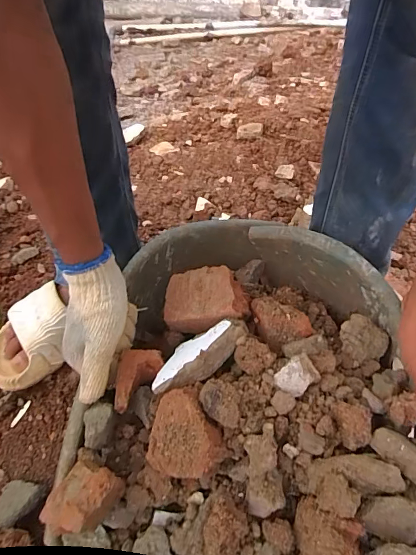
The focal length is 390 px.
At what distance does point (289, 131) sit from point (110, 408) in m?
0.901

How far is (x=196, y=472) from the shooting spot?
12.63 inches

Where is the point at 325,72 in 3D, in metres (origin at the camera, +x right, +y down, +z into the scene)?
(0.463, -0.810, 1.547)

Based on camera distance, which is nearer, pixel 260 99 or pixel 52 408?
pixel 52 408

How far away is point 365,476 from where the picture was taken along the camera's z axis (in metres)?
0.313

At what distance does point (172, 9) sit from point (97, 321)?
2558 millimetres

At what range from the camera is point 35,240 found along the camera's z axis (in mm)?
820

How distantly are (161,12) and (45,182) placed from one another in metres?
2.476

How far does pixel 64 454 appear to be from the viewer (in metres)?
0.365

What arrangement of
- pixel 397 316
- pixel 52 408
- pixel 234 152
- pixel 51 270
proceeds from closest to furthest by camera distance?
pixel 397 316
pixel 52 408
pixel 51 270
pixel 234 152

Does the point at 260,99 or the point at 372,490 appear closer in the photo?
the point at 372,490

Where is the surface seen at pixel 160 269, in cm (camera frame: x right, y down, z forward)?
(-6.5, -1.0, 53.1)

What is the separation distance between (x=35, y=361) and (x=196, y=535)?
332mm

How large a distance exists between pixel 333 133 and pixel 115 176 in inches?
10.93

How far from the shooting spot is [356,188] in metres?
0.473

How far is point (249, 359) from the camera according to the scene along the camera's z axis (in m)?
0.377

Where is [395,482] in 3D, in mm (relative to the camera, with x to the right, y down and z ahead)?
(152, 166, 317)

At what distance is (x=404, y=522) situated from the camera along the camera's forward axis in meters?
0.317

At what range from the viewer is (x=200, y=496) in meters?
0.353

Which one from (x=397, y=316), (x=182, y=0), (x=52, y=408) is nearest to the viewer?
(x=397, y=316)

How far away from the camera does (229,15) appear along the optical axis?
2.356 m

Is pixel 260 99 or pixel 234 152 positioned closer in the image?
pixel 234 152

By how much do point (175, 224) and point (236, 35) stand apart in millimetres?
1592
